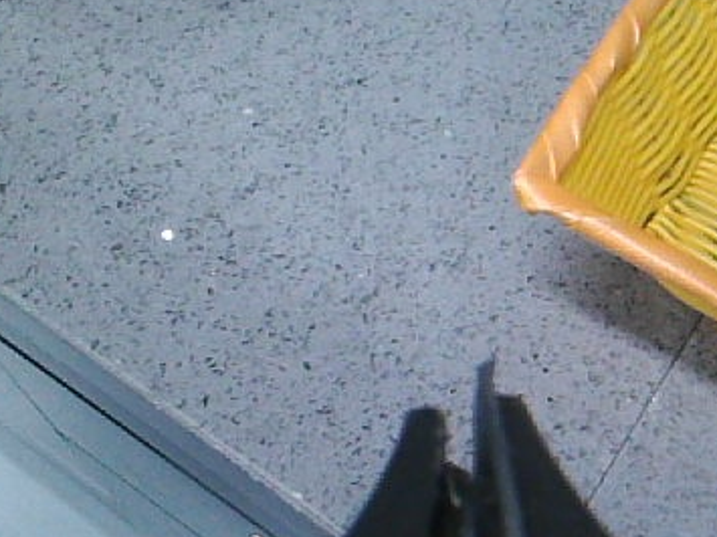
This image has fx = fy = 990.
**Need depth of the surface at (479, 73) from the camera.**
Maybe 406 millimetres.

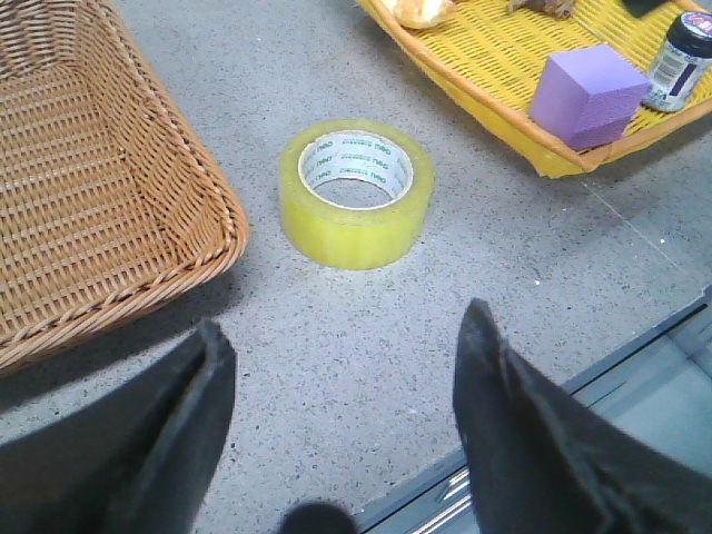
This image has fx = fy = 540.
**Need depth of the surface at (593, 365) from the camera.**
Maybe 355 millimetres.

